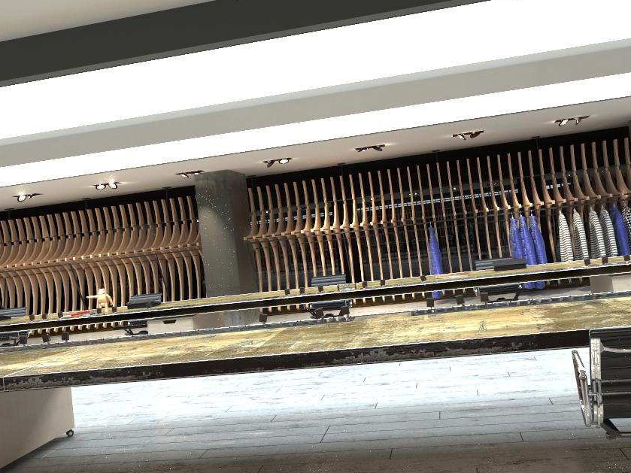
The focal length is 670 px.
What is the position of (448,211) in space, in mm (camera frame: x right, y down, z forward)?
(3802, -714, 19096)

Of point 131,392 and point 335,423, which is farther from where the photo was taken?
point 131,392

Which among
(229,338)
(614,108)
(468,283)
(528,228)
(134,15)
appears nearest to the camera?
(134,15)

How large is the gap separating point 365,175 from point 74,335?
8483 mm

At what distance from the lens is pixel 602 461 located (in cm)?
369

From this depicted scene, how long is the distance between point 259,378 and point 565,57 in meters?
4.33

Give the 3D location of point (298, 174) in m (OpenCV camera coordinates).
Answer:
(-0.40, -1.45, 15.38)

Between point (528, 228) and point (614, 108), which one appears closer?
point (614, 108)

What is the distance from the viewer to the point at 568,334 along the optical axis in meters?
3.48

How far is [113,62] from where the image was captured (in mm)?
3871

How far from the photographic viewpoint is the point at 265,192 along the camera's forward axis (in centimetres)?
1960

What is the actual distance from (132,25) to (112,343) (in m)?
2.55

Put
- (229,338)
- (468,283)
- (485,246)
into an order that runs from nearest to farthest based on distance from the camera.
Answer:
(229,338) < (468,283) < (485,246)

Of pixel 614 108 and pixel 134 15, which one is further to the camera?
pixel 614 108

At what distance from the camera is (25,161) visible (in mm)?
7131

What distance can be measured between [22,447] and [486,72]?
16.4ft

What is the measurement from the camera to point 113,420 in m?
5.86

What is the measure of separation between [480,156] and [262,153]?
24.9 feet

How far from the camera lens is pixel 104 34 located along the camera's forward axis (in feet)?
12.6

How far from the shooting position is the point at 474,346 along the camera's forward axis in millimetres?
3566

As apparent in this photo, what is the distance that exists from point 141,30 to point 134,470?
280cm

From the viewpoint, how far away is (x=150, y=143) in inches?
270

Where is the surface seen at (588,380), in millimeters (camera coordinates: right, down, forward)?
(2172, 1146, 5398)
